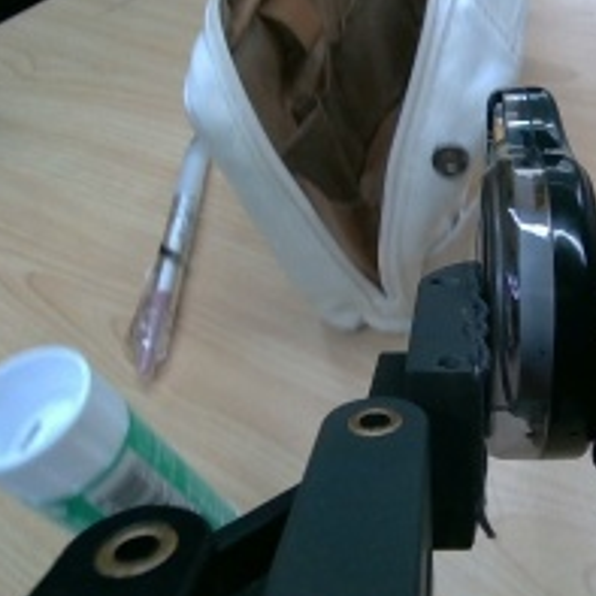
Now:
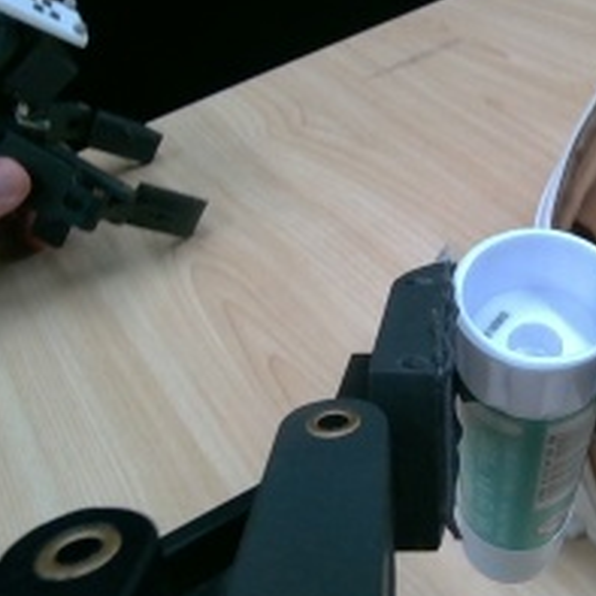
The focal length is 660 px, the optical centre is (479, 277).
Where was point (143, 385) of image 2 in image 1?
out of view
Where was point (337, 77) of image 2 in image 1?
[66, 20]
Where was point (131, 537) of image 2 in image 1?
on the gripper
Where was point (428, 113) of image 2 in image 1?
[169, 31]
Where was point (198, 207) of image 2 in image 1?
out of view
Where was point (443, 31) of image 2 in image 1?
out of view
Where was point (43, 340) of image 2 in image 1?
out of view
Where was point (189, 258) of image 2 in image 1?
out of view
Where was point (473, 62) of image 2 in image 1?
out of view
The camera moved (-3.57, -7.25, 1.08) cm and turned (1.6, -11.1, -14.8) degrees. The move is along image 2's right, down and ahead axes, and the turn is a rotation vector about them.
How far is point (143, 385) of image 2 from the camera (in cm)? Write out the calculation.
In image 1: out of view, so can't triangulate
Depth ≈ 30.1 cm
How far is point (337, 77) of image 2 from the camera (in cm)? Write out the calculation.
In image 1: (66, 20)
Lens distortion: small
Without the rotation = (66, 20) rotated by (-1.6, 11.1, 14.8) degrees = (296, -11)
Parallax in y = -11 - 77 = -88 px
Pixels from centre = -11 - 277 = -288 px
Depth = (focal length · move down - pixels from centre · move ahead) / parallax = (660 · (-7.25) - (-288) · 1.08) / (-88) = (-4785 - (-311.04)) / (-88) = -4473.96 / (-88) = 50.8 cm
